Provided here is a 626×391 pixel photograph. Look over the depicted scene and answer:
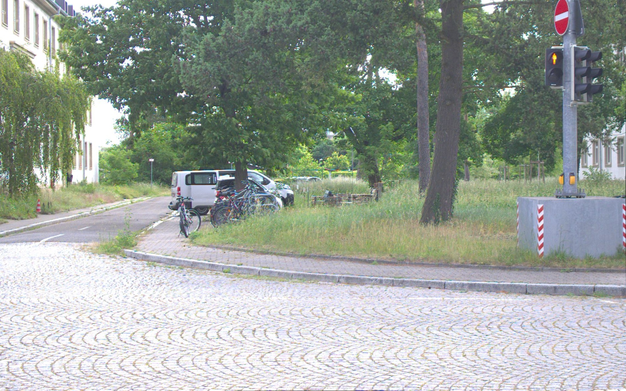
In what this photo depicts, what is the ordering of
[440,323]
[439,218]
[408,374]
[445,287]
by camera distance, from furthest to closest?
[439,218] → [445,287] → [440,323] → [408,374]

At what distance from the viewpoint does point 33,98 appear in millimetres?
47159

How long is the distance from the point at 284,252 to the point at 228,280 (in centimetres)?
390

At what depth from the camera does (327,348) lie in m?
9.78

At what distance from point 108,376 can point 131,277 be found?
8.89 m

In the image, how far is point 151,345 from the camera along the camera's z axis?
32.4 feet

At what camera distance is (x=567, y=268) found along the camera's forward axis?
16.9 meters

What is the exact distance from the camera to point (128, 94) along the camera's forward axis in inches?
1406

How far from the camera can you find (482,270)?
1747cm

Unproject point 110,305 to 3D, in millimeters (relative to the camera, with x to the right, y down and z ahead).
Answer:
(-2351, 1327, 13070)

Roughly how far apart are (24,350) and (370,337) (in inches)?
123

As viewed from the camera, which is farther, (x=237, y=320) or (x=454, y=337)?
(x=237, y=320)

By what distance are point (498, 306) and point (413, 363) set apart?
427cm

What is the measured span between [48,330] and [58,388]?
2.99 metres

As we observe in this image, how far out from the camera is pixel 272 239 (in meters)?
22.3

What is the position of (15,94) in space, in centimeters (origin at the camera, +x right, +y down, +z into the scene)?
(-1232, -404, 4666)

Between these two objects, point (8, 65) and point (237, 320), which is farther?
point (8, 65)

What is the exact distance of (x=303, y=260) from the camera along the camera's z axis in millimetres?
19588

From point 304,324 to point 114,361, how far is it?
102 inches

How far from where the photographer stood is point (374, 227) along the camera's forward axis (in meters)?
24.8

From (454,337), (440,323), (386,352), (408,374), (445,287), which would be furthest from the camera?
(445,287)

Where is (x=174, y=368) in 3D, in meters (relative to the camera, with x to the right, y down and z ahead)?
(-1.08, 1.39, 8.84)

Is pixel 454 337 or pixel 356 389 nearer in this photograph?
pixel 356 389
